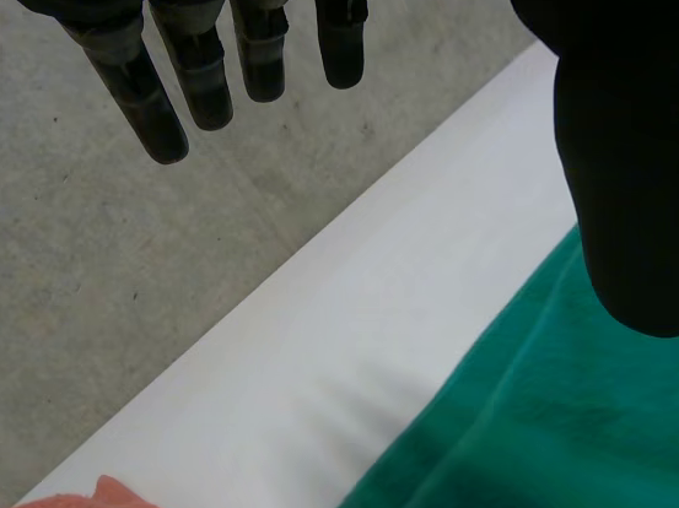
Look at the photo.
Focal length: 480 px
The surface at (x=321, y=501) and the surface at (x=271, y=346): which one is nearer to the camera?
A) the surface at (x=321, y=501)
B) the surface at (x=271, y=346)
A
Say how far the surface at (x=321, y=501) is from the surface at (x=225, y=373).
A) 3.6 in
B) 6.0 in
C) 10.0 in
C
How far back from the lens is the surface at (x=393, y=344)?
A) 10.0 in
B) 14.0 in
C) 5.1 in
D) 7.1 in
B
What's the depth to the surface at (x=33, y=127)?
A) 12.1 in
B) 22.1 in
B
